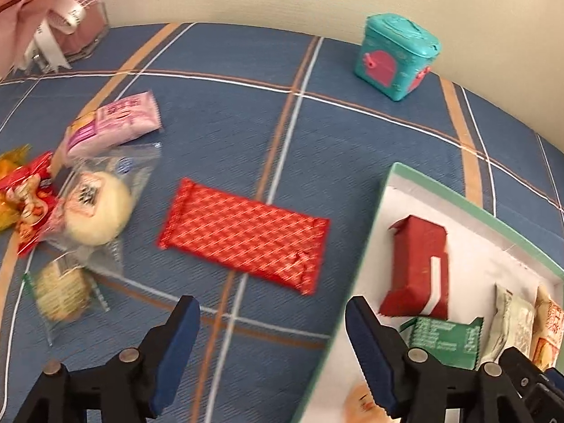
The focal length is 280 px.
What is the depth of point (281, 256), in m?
0.192
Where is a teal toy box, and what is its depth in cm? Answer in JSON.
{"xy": [398, 55], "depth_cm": 22.5}
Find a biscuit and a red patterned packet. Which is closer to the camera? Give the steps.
Biscuit: pixel (60, 290), depth ~ 15.9 cm
Red patterned packet: pixel (245, 236), depth ~ 19.5 cm
Depths: 15.9 < 19.5
Answer: biscuit
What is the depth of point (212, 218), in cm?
19.8
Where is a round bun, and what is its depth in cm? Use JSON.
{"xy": [100, 209], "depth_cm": 16.7}
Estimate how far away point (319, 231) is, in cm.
20.4
